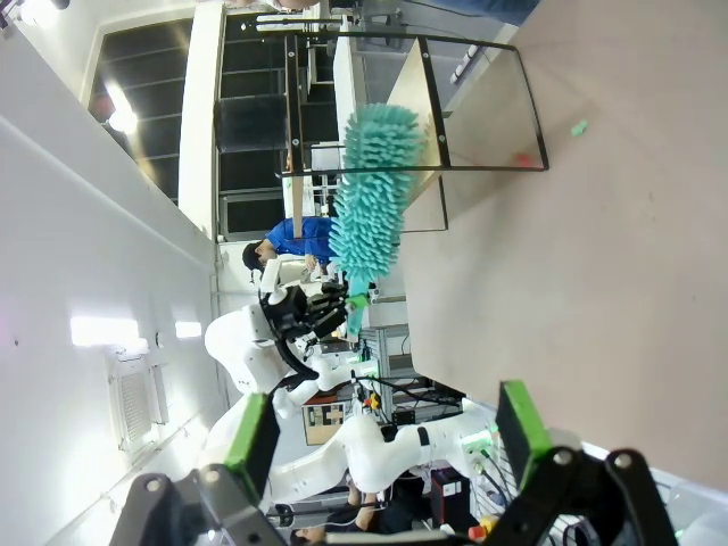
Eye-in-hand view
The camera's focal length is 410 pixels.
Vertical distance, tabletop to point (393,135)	8 inches
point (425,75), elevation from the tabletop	6 inches
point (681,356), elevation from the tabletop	0 inches
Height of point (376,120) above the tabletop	9 inches
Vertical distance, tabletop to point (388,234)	8 inches
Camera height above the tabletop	13 inches
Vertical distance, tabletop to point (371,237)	9 inches
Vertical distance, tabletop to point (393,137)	8 inches
